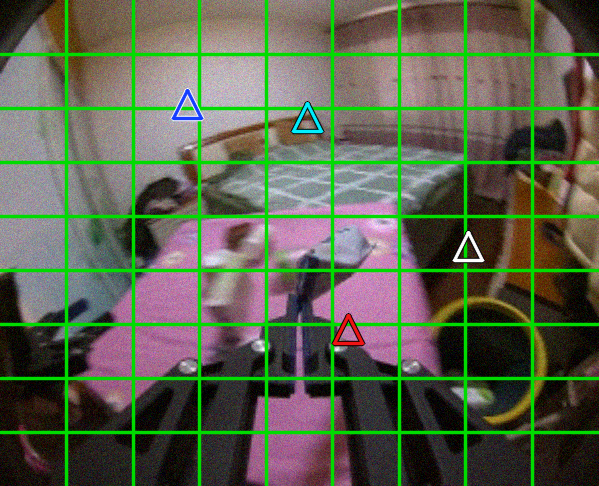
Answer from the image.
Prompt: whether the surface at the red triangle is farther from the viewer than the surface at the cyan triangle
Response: No

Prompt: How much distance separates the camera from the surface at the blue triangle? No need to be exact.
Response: Roughly 194cm

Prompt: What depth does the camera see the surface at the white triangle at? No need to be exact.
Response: Roughly 150cm

